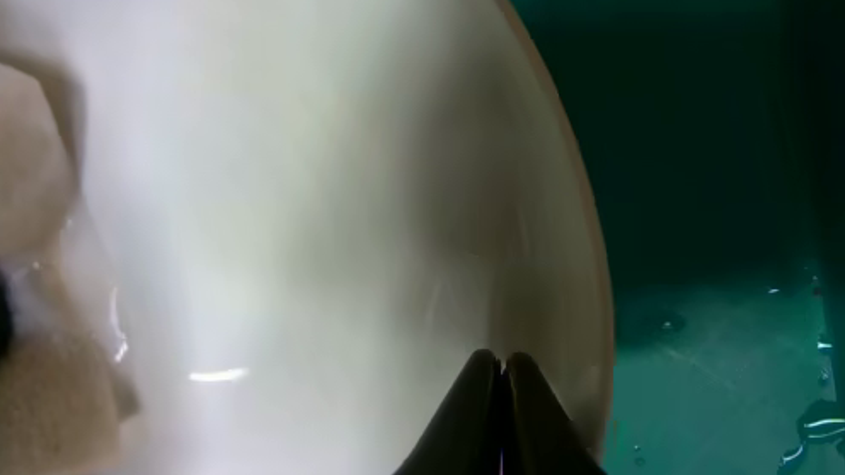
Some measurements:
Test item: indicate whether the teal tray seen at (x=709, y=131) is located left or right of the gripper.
Right

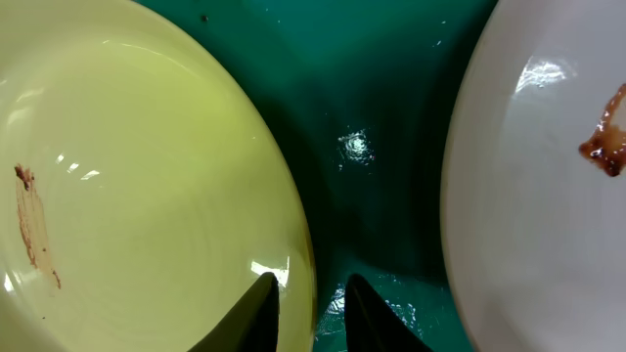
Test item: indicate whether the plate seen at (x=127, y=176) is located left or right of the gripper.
Left

